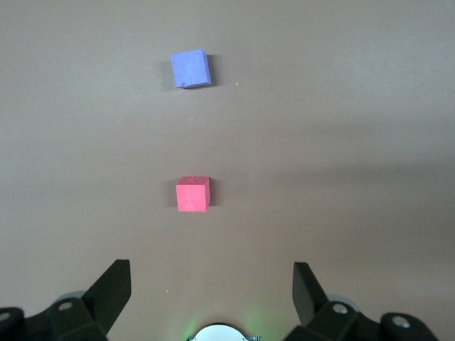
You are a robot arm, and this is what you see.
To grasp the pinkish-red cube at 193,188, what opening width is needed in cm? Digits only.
7
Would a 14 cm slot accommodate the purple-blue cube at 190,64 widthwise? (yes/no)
yes
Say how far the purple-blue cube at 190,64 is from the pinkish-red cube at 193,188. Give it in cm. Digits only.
24
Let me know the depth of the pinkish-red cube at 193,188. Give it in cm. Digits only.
57
